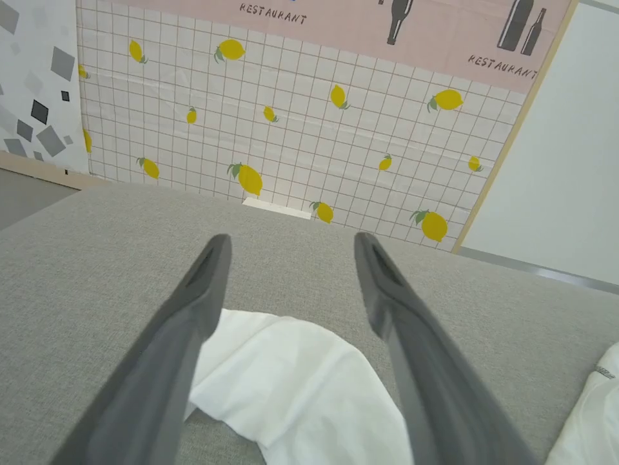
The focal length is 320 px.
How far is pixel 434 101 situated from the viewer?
85.3cm

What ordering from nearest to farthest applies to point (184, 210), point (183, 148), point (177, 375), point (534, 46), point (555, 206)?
point (177, 375)
point (184, 210)
point (534, 46)
point (183, 148)
point (555, 206)

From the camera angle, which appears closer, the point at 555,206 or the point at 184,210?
the point at 184,210

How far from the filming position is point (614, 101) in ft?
3.196

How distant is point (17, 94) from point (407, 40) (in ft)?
4.010

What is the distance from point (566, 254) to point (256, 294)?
135.1 centimetres

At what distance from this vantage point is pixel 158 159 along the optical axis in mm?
995

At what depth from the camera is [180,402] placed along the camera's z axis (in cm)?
6.8

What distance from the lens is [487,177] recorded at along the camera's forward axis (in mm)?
929

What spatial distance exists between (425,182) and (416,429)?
961 millimetres

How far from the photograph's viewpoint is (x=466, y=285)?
41.7cm

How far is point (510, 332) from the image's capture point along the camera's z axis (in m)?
0.350

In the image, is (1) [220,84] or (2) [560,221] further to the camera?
(2) [560,221]

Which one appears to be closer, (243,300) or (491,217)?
(243,300)

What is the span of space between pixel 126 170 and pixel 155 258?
2.868 ft

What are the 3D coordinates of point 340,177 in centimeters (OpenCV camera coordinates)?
(9.1, -16.9, 97.2)

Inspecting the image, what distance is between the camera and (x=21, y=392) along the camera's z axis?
0.605 feet

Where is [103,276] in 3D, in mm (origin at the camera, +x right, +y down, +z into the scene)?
(-198, 43, 286)

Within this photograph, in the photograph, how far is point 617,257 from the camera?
47.55 inches

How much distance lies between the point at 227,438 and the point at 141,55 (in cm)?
101.1

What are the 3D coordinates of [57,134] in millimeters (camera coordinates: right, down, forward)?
(-865, -338, 977)

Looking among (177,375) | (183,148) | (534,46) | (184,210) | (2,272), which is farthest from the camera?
(183,148)

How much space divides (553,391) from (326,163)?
2.519 feet
